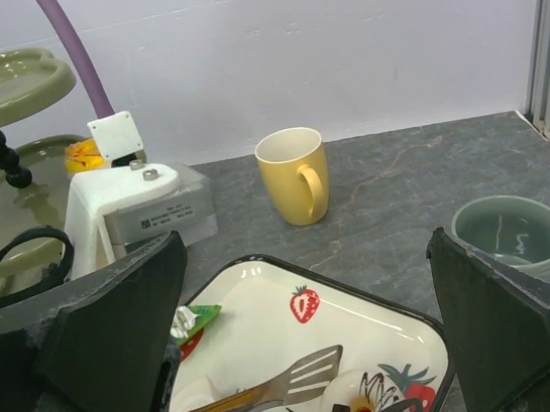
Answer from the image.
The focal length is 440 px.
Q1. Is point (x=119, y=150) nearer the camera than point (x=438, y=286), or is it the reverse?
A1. point (x=438, y=286)

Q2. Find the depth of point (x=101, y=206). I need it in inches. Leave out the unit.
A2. 5.9

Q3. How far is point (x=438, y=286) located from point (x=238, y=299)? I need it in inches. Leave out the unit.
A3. 13.7

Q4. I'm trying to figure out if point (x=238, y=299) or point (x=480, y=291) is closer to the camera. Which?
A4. point (x=480, y=291)

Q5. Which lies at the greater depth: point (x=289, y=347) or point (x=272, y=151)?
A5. point (x=272, y=151)

